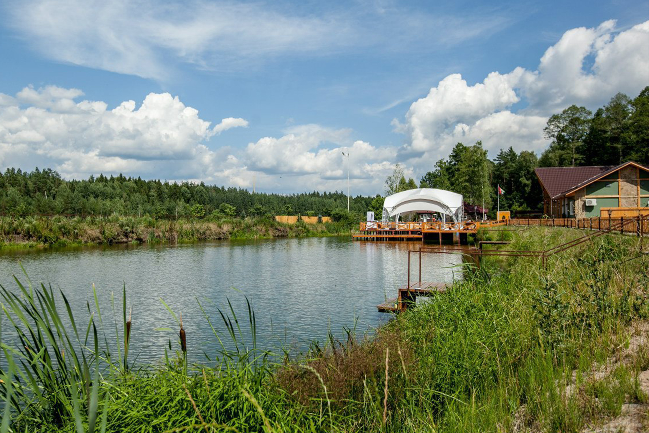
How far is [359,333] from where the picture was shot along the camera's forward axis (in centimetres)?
895

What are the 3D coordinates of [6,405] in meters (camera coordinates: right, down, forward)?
(-1.13, 0.67, 1.67)

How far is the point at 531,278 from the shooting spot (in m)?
8.62

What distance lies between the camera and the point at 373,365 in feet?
16.2

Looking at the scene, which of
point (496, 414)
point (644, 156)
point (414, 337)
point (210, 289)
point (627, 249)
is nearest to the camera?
point (496, 414)

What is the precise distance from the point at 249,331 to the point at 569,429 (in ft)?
23.1

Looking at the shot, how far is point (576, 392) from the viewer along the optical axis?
4.00 m

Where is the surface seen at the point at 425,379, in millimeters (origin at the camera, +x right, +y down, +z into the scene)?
(1161, 1870, 5383)

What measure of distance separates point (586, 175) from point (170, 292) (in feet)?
117

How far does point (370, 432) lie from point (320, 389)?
0.60 m

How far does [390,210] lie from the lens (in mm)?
45531

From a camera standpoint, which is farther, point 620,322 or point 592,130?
point 592,130

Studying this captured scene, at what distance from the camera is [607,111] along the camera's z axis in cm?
5091

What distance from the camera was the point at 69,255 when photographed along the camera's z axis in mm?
26922

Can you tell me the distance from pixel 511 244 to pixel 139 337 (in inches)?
469

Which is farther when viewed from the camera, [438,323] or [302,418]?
[438,323]

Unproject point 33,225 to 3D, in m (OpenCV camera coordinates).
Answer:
(-20.47, 0.66, 32.97)

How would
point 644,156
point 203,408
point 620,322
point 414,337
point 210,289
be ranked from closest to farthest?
point 203,408 → point 620,322 → point 414,337 → point 210,289 → point 644,156

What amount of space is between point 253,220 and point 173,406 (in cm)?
4605

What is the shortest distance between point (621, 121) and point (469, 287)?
50.0m

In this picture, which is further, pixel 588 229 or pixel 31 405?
pixel 588 229

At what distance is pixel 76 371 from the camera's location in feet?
12.6

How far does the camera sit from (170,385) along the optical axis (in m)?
3.93
